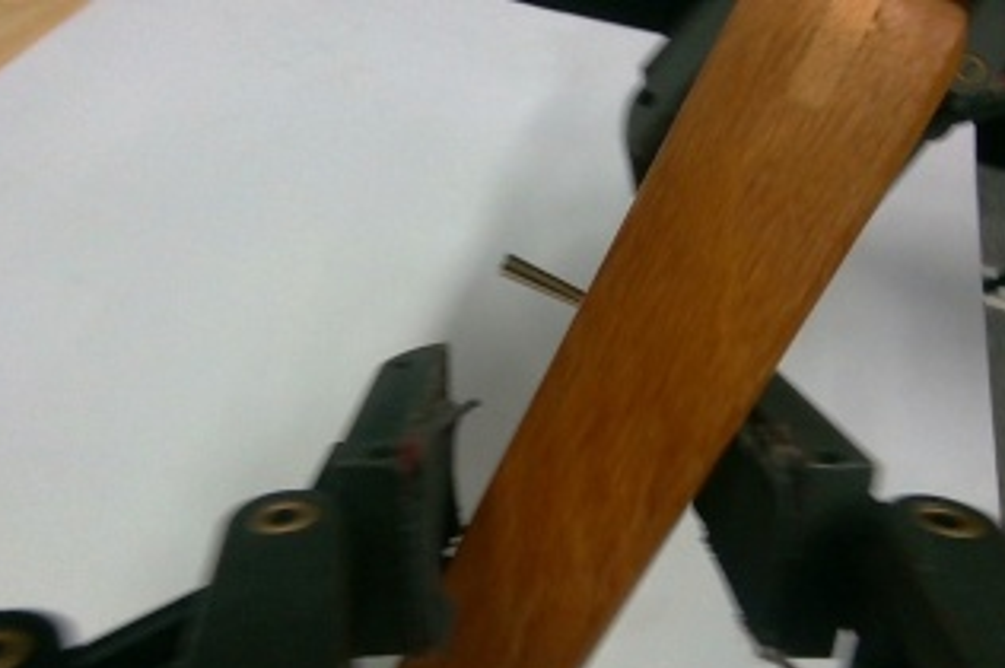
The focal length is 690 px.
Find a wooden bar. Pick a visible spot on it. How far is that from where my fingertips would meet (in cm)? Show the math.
Where the fingertips would meet: at (570, 394), depth: about 11.2 cm
Wooden bar: at (828, 71), depth: about 7.6 cm
Ahead = object depth - fingertip depth = 7.6 - 11.2 = -3.6 cm
Right of the fingertips: about 2.5 cm
Down from the fingertips: about -3.6 cm
Straight-line distance = sqrt(ahead^2 + right^2 + down^2) = sqrt((-3.6)^2 + 2.5^2 + (-3.6)^2) = 5.7 cm
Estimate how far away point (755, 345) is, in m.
0.080
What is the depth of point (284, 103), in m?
0.359
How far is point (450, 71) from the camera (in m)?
0.385
